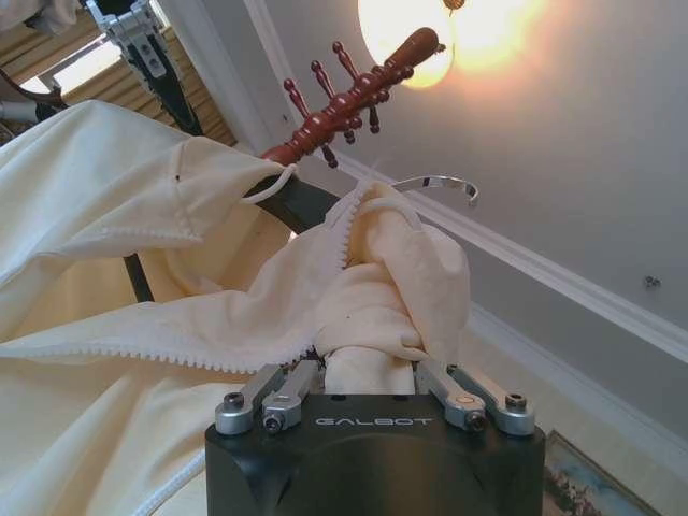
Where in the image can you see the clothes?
(388, 281)

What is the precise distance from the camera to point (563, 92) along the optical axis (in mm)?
1944

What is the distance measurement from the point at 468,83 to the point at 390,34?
62.8 cm

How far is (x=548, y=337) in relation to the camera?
10.921ft

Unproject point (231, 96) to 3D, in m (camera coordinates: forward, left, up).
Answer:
(4.690, 1.203, 1.845)

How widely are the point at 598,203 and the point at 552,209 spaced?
0.304 metres

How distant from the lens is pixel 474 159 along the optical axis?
9.051 feet

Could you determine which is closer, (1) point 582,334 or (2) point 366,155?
(1) point 582,334

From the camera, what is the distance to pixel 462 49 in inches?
86.23

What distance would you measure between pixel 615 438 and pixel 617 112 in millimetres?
2468

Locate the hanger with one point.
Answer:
[290,199]

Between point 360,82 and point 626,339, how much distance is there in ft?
8.222

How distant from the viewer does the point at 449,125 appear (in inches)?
106.27

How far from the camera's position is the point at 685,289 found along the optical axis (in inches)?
86.17

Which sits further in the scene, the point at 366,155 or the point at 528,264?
the point at 366,155

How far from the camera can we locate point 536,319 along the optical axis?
10.836 feet

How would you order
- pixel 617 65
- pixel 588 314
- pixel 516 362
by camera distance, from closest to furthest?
pixel 617 65 → pixel 588 314 → pixel 516 362

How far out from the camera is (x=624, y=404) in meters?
3.153

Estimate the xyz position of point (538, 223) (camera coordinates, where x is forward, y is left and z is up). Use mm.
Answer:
(2706, -1284, 244)
